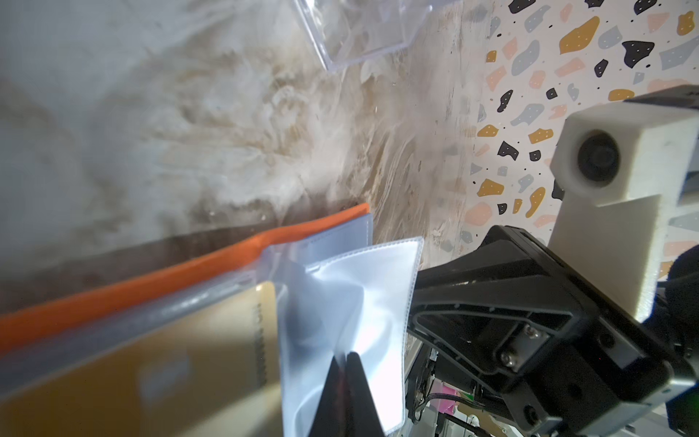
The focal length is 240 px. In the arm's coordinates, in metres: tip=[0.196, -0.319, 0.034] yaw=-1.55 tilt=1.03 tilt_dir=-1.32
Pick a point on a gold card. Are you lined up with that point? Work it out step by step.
Gold card: pixel (170, 359)
Going straight down, the gripper lands at: (295, 347)
Offset right in the image ~ -0.048 m
Offset up in the image ~ 0.036 m (as if seen from straight overhead; perspective puts the point's pixel below the landing spot)
Image right, in the arm's axes = (cos(yaw), sin(yaw)) = (cos(-1.55), sin(-1.55)) = (0.021, -1.000)
Image up, in the arm's axes = (-sin(yaw), cos(yaw)) = (1.000, 0.021)
Move = offset right * image right + offset up * image up = -0.048 * (0.021, -1.000) + 0.036 * (1.000, 0.021) = (0.035, 0.049) m
New position = tip + move = (0.196, -0.319) + (0.035, 0.049) = (0.231, -0.270) m
Distance to move = sqrt(0.035**2 + 0.049**2) = 0.060 m
Lined up (within 0.02 m)? 0.060 >= 0.02, so no
